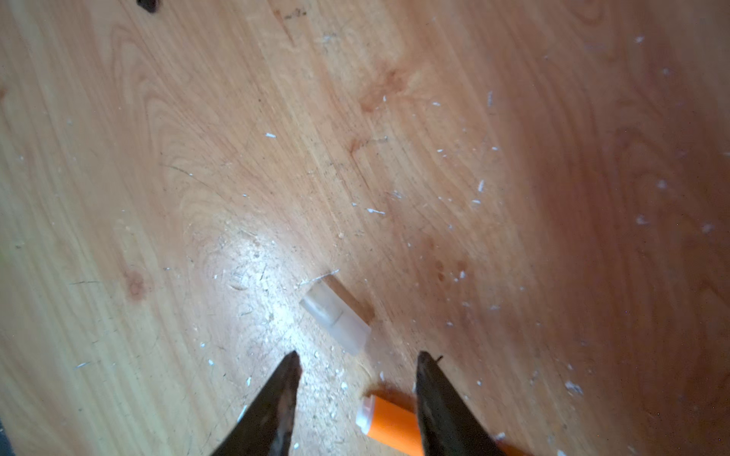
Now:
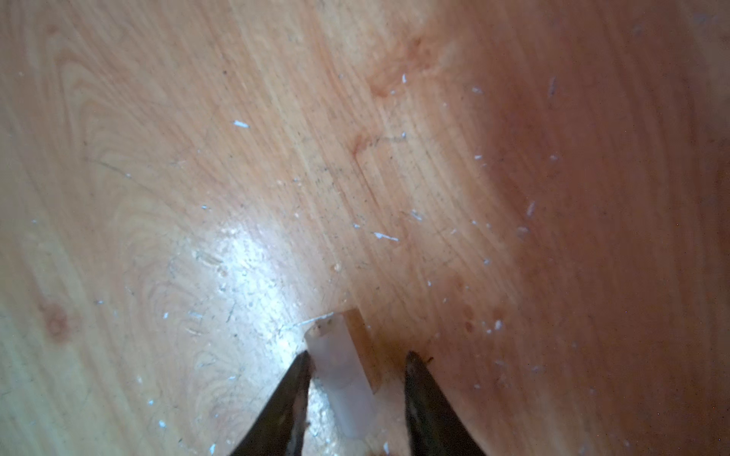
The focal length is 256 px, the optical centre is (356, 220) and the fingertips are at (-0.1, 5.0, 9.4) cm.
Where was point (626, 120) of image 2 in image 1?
[545, 119]
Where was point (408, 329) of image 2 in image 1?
[395, 280]
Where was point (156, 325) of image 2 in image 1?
[209, 284]
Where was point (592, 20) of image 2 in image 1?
[514, 52]
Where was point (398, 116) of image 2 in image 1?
[381, 124]
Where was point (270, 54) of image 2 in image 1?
[291, 86]
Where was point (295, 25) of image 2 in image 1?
[308, 66]
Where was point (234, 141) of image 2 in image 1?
[266, 147]
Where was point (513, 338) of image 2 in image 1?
[474, 285]
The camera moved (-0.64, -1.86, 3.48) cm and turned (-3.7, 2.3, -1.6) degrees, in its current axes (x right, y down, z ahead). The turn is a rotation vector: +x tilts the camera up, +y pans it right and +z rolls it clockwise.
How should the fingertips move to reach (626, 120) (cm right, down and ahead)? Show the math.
Same point in image 1: (545, 119)
Lens distortion: small
With the camera's turn undone = (545, 119) rotated by (3.7, -2.3, 1.6) degrees = (537, 108)
Parallax in x = 537 − 626 = -89 px
Pixels from centre = 537 − 356 = 181 px
Depth = (focal length × move right − pixels from centre × move ahead) ÷ parallax = (256 × (-0.64) − 181 × 3.48) ÷ (-89) = (-163.84 − 629.88) ÷ (-89) = -793.72 ÷ (-89) = 8.9 cm
Right of the camera ≈ 9.5 cm
Down from the camera ≈ -3.3 cm
From the fingertips = (right, down, depth) − fingertips = (9.5, -3.3, 8.9) − (-0.1, 5.0, 9.4) = (9.6, -8.3, -0.5) cm
Between the fingers? no
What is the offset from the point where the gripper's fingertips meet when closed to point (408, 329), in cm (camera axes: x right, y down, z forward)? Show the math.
Same point in image 1: (395, 280)
Lens distortion: small
With the camera's turn undone = (395, 280) rotated by (3.7, -2.3, 1.6) degrees = (383, 263)
Parallax in y = 263 − 329 = -66 px
Pixels from centre = 263 − 220 = 43 px
Depth = (focal length × move down − pixels from centre × move ahead) ÷ parallax = (256 × (-1.86) − 43 × 3.48) ÷ (-66) = (-476.16 − 149.64) ÷ (-66) = -625.8 ÷ (-66) = 9.5 cm
Right of the camera ≈ 1.9 cm
Down from the camera ≈ 3.8 cm
From the fingertips = (right, down, depth) − fingertips = (1.9, 3.8, 9.5) − (-0.1, 5.0, 9.4) = (2.0, -1.2, 0.1) cm
Between the fingers? maybe
